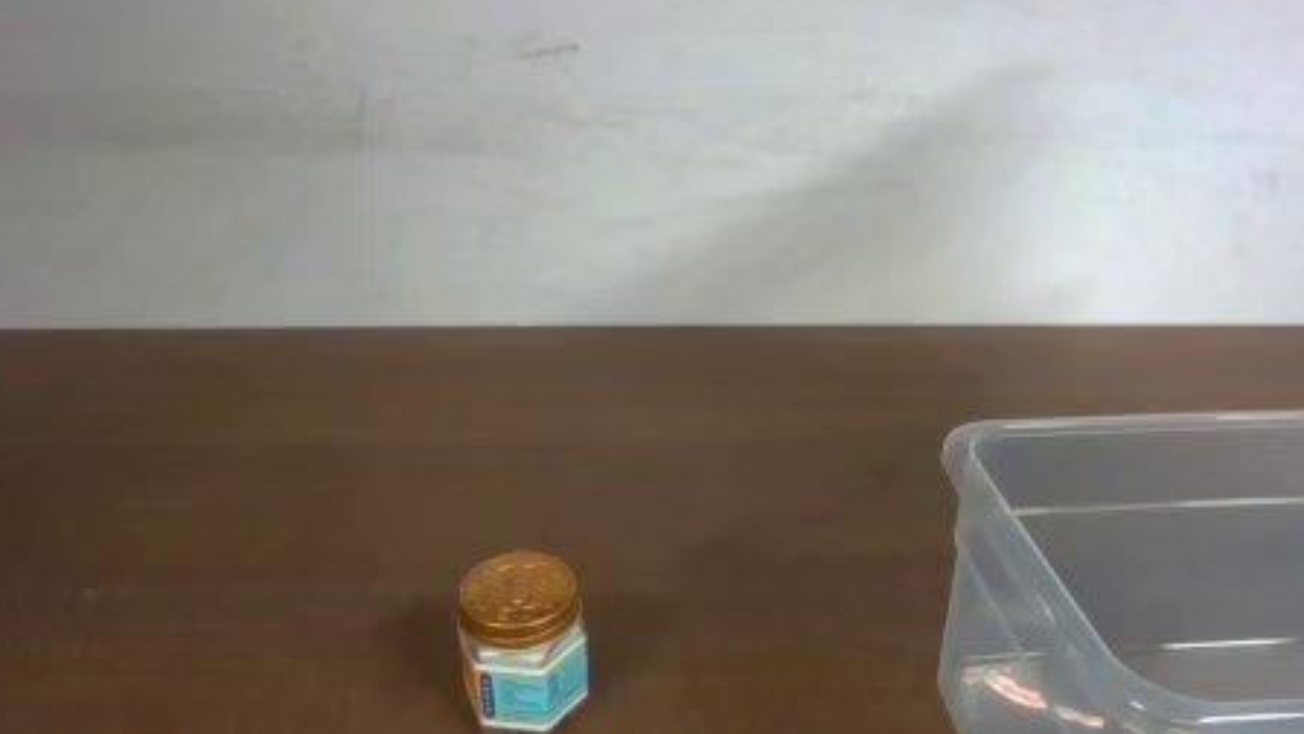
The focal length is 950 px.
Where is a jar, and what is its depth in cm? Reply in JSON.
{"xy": [519, 592], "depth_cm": 30.9}
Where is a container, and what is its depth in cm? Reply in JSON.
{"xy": [1276, 589], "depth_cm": 35.2}
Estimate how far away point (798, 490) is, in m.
0.457
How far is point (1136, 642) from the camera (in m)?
0.362
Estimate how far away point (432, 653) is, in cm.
35.7
